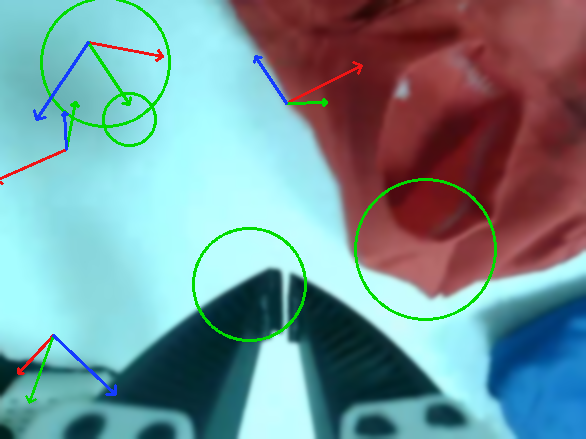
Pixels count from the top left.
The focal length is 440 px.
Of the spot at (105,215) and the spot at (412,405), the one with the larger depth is the spot at (105,215).
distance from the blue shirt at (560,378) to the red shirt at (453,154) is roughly 12.2 centimetres
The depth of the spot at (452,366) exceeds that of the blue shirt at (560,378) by 3.5 centimetres.
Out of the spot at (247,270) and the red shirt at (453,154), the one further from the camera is the spot at (247,270).
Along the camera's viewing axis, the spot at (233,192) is 20.5 centimetres out.
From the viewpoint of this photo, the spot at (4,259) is 22.2 centimetres away.
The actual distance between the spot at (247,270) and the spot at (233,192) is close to 4.2 centimetres.
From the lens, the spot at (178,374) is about 8.9 centimetres away.
